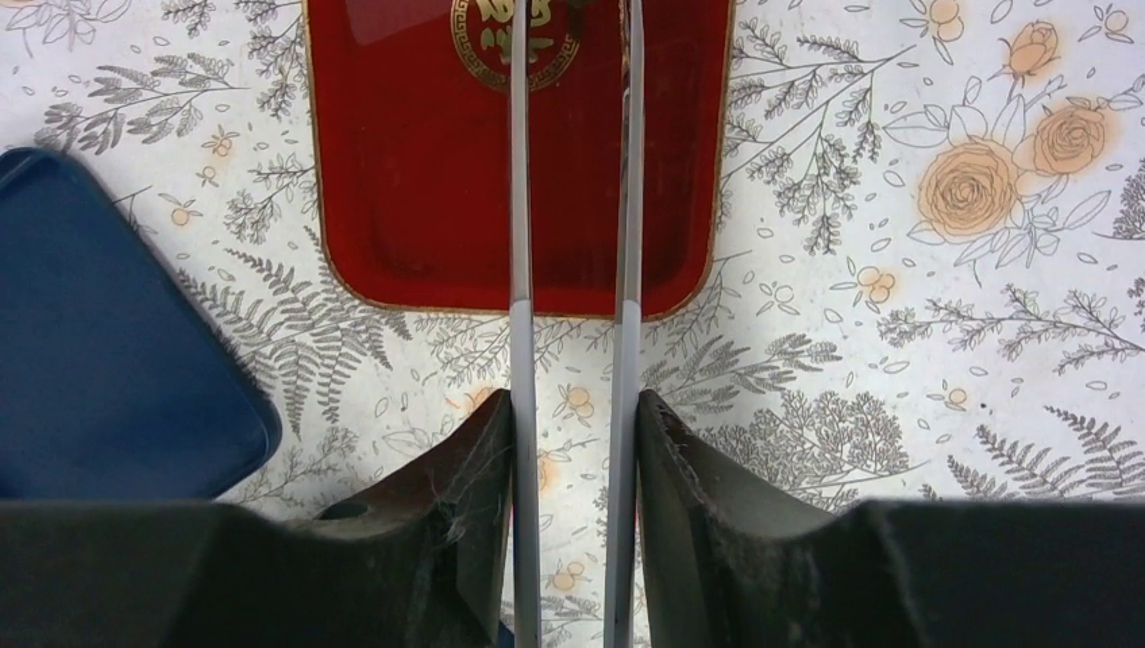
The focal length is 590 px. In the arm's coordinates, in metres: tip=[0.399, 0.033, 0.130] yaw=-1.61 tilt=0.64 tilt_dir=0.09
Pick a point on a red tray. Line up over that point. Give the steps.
Red tray: pixel (404, 162)
Spot straight below the gripper: (601, 312)
Gap right in the image ≈ -0.090 m
Gap up in the image ≈ 0.066 m
Image right, in the arm's axes = (cos(yaw), sin(yaw)) = (cos(-1.61), sin(-1.61)) = (-0.039, -0.999)
Image up, in the arm's axes = (-sin(yaw), cos(yaw)) = (0.999, -0.039)
Move = gap right × image right + gap up × image up = -0.090 × (-0.039, -0.999) + 0.066 × (0.999, -0.039) = (0.069, 0.087) m
New position = tip + move = (0.399, 0.033) + (0.069, 0.087) = (0.468, 0.120) m
Length of the move = √(0.069² + 0.087²) = 0.111 m
Already lined up (within 0.02 m)? 0.111 ≥ 0.02, so no
